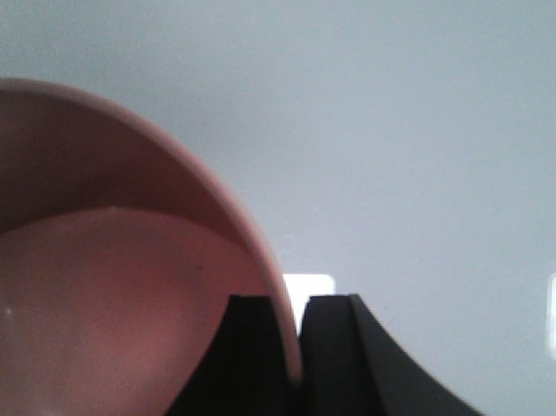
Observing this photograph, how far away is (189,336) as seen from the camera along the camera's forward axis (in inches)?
6.43

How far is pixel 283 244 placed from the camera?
0.26 meters

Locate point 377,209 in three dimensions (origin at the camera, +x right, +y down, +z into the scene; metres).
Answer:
(0.056, 0.001, 0.271)

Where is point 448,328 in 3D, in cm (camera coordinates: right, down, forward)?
(9.9, 7.0, 28.2)

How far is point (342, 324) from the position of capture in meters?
0.10

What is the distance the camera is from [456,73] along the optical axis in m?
0.27

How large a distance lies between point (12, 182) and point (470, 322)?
247 mm

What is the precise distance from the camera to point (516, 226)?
11.22 inches

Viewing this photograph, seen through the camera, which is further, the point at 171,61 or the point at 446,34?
the point at 446,34

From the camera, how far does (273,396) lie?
0.07m

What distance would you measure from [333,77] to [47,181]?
162 mm

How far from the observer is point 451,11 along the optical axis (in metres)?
0.27

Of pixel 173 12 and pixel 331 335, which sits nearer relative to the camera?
pixel 331 335

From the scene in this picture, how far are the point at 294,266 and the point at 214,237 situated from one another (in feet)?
0.33

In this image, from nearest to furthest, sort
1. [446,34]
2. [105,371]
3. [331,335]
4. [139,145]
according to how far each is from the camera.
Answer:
[331,335] → [105,371] → [139,145] → [446,34]

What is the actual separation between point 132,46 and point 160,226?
0.12 meters

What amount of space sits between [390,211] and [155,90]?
142 mm

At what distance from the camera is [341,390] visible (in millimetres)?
78

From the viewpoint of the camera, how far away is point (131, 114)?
0.794 ft

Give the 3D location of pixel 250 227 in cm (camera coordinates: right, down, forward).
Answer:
(-1.4, 1.0, 25.6)

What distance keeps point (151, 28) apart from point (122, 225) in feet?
0.41

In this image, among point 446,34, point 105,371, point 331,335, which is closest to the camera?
point 331,335

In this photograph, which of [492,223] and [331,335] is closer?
[331,335]
